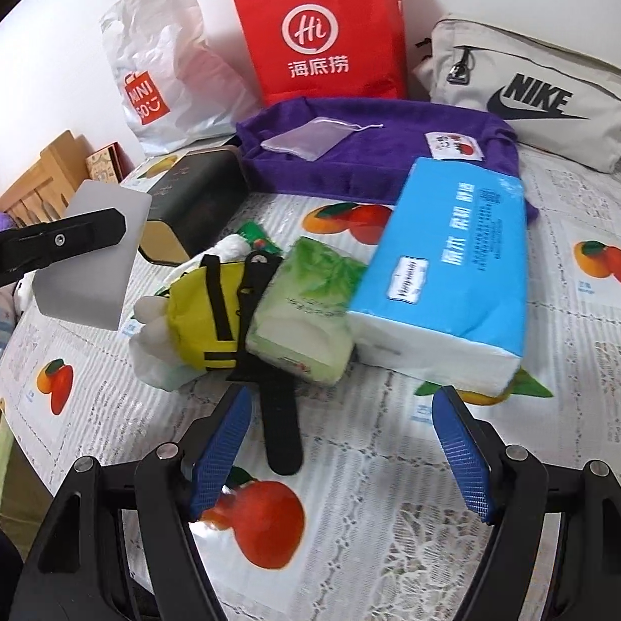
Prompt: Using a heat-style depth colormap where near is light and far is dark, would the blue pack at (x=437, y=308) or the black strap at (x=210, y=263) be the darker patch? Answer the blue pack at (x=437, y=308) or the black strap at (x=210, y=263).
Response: the black strap

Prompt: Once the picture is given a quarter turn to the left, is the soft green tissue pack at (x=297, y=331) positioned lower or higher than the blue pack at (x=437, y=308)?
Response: lower

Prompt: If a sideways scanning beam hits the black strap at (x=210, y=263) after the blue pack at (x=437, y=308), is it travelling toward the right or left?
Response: left

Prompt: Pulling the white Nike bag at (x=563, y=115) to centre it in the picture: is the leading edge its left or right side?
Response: left

